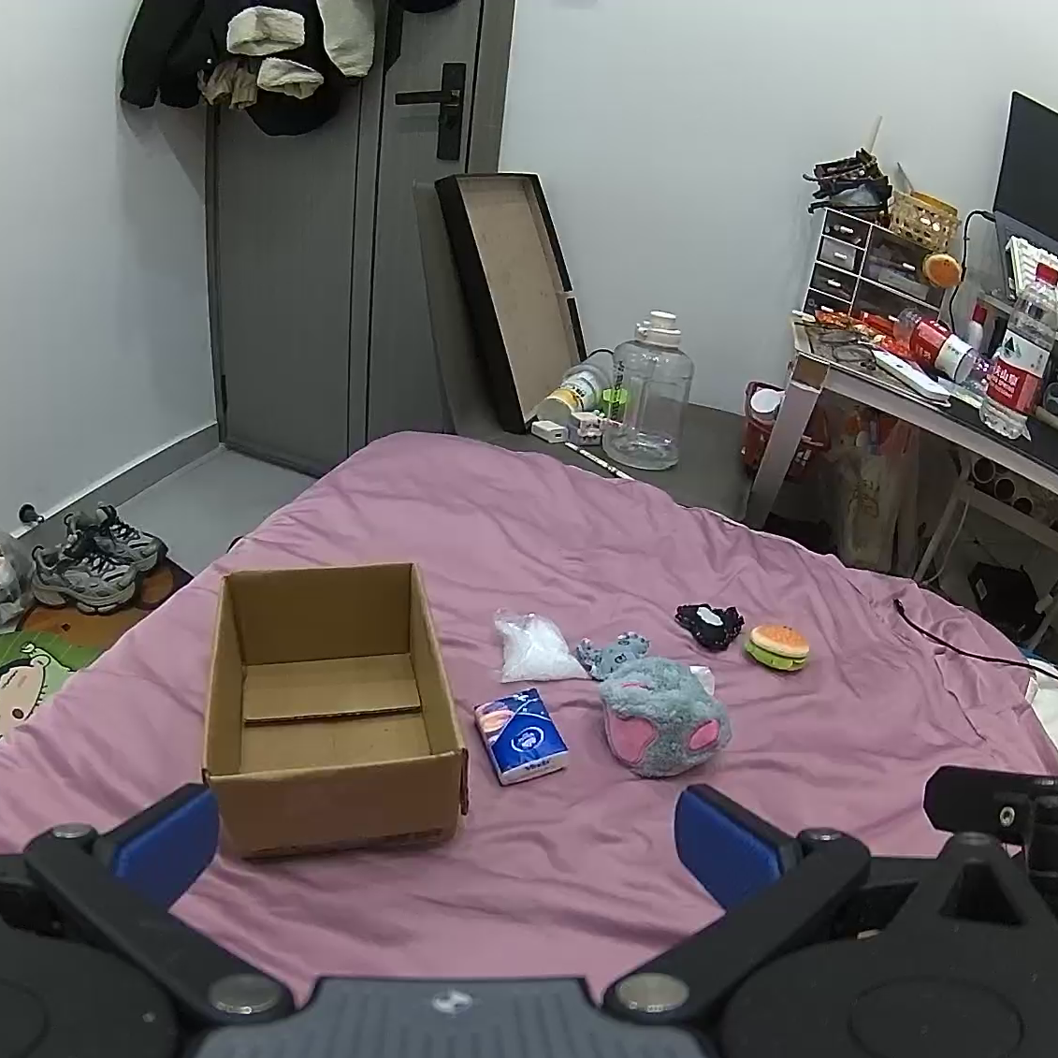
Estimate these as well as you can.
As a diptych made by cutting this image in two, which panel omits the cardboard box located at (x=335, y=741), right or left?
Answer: Right.
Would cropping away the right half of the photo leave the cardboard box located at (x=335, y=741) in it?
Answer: Yes.
